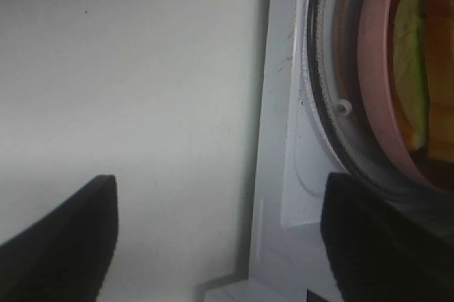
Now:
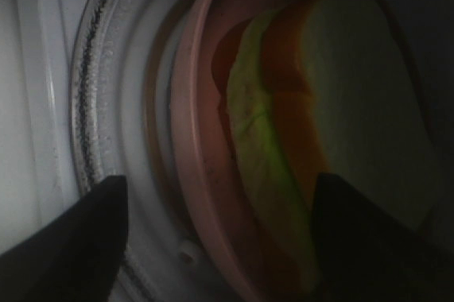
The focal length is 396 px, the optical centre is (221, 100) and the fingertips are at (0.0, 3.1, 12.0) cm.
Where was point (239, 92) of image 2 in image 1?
[404, 13]
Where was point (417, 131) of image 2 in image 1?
out of view
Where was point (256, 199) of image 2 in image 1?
[399, 82]
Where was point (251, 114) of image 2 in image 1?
[408, 29]
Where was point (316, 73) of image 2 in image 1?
out of view
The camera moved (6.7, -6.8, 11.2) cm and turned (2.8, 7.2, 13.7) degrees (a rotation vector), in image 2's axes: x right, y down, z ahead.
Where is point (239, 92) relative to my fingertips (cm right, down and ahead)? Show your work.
Match in image 1: (404, 13)
Lens distortion: small
With the camera's turn undone = (404, 13) rotated by (-2.8, -7.2, -13.7) degrees = (324, 4)
Parallax in y = 4 − 92 = -88 px
Pixels from centre = 4 − 100 = -96 px
Depth = (focal length × move down − pixels from centre × move ahead) / parallax = (396 × (-6.8) − (-96) × 11.2) / (-88) = (-2692.8 − (-1075.2)) / (-88) = -1617.6 / (-88) = 18.4 cm
Right of the camera = (x − centre x) × depth / focal length = (239 − 221) × 18.4 / 396 = 0.8 cm
Down from the camera = (y − centre y) × depth / focal length = (92 − 100) × 18.4 / 396 = -0.4 cm
From the fingertips = (right, down, depth) − fingertips = (0.8, -0.4, 18.4) − (0.0, 3.1, 12.0) = (0.8, -3.5, 6.4) cm
Would the fingertips close on that exact spot? no
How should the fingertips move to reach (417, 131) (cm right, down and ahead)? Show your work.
Match in image 1: out of view, so can't triangulate
Depth by eye ≈ 24.0 cm
Right of the camera ≈ 11.7 cm
Down from the camera ≈ 1.8 cm
From the fingertips = (right, down, depth) − fingertips = (11.7, 1.8, 24.0) − (0.0, 3.1, 12.0) = (11.7, -1.3, 12.0) cm
Would the fingertips close on that exact spot? no
